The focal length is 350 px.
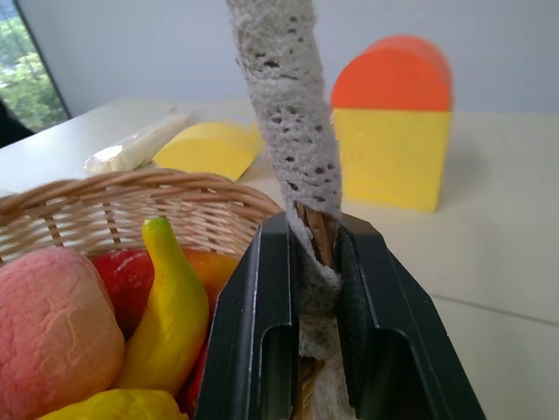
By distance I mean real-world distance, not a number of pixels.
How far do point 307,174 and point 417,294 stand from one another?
30 mm

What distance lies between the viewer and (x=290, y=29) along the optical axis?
6.4 cm

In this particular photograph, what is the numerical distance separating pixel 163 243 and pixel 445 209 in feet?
0.837

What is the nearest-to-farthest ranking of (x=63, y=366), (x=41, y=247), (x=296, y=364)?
1. (x=296, y=364)
2. (x=63, y=366)
3. (x=41, y=247)

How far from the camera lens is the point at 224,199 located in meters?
0.210

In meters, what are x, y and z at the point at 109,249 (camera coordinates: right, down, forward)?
(-0.109, 0.026, 0.227)

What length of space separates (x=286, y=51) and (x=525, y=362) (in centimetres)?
21.4

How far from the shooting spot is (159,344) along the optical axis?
15.7 cm

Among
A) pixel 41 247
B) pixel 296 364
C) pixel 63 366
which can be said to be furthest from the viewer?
pixel 41 247

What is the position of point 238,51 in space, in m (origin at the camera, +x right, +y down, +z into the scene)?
(-0.007, -0.031, 0.068)

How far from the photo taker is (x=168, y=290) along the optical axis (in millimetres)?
162

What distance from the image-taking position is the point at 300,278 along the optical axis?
0.075 meters

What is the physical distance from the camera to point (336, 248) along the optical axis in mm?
75

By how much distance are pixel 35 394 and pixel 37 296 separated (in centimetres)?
3.6

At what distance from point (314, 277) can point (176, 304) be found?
10.8cm

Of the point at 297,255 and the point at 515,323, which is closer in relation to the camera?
the point at 297,255

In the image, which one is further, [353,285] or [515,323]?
[515,323]

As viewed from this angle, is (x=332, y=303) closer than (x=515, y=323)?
Yes

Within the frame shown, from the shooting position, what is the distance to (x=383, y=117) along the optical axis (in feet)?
0.974

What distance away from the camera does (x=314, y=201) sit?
0.070 m

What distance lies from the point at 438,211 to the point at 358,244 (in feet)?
0.901

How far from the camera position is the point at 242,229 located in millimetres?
208

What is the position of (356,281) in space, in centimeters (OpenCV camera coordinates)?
(1.5, 1.3, 6.4)
